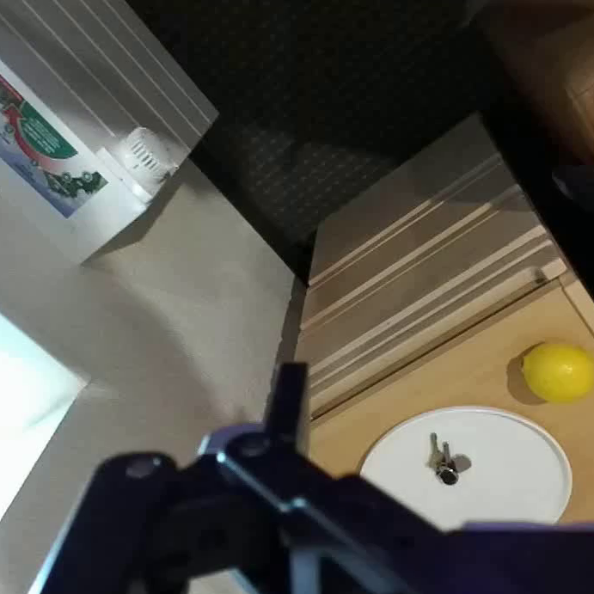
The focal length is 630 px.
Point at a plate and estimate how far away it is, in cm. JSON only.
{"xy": [517, 465], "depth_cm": 78.4}
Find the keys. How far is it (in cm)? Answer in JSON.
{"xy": [443, 462], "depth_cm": 76.8}
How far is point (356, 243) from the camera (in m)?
1.15
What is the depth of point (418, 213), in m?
1.05
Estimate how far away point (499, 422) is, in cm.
74.7
